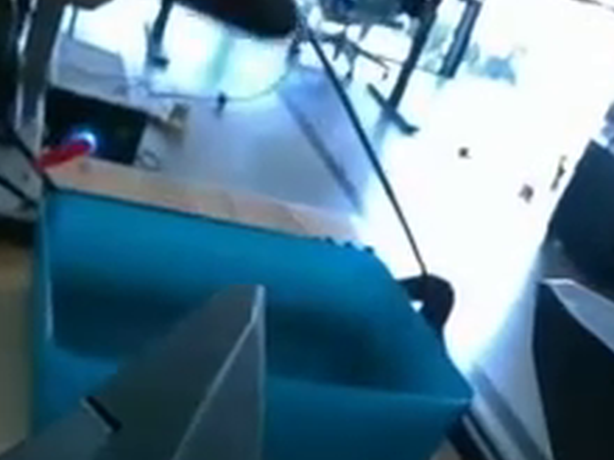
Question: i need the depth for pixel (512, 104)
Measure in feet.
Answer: 15.2

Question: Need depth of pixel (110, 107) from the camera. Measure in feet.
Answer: 7.2

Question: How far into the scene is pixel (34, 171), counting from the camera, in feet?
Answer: 2.3

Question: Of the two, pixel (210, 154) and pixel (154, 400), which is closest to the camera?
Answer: pixel (154, 400)

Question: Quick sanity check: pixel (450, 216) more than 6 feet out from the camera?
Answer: yes

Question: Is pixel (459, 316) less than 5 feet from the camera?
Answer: no

